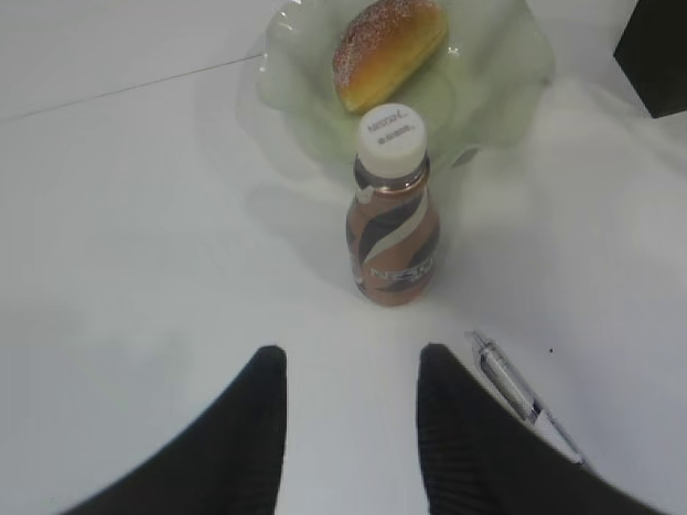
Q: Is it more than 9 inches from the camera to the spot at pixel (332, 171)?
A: Yes
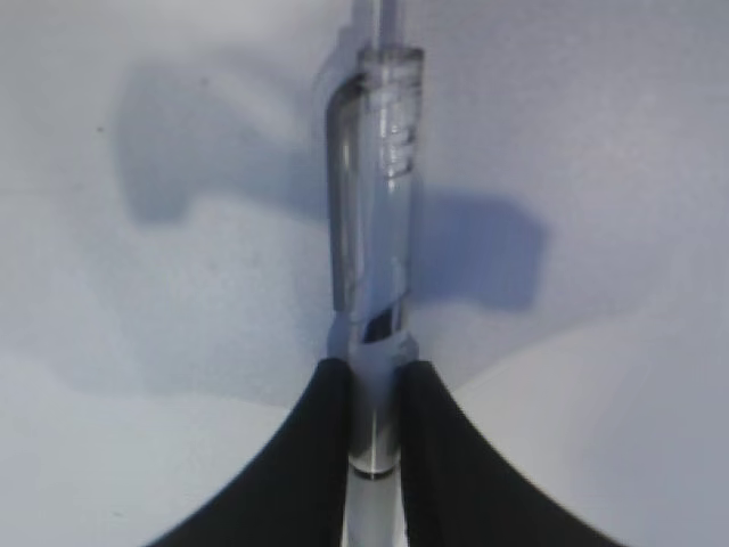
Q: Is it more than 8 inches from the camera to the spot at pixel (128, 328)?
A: No
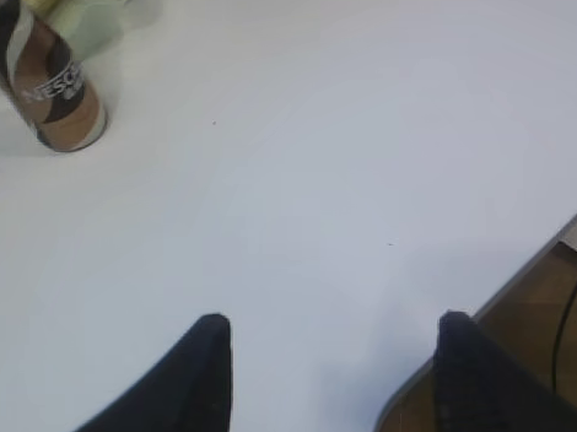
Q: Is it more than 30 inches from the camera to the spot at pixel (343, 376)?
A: No
